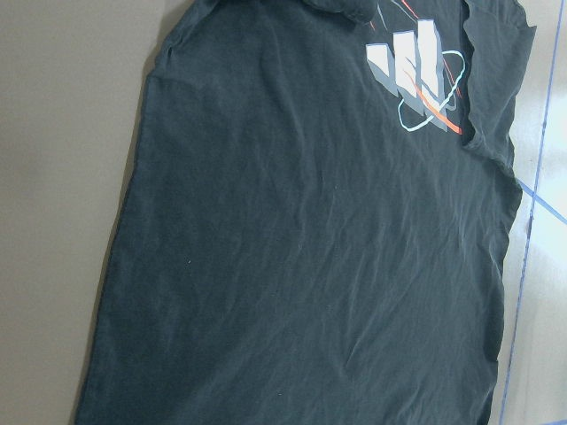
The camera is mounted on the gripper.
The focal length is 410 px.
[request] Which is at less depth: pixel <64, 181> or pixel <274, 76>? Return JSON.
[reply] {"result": "pixel <64, 181>"}
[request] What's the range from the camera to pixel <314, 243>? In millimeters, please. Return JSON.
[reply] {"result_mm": 362}
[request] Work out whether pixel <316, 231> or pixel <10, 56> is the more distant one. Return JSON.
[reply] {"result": "pixel <316, 231>"}
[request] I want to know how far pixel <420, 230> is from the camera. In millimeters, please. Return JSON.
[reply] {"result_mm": 468}
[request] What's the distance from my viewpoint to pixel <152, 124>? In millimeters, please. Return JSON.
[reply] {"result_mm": 267}
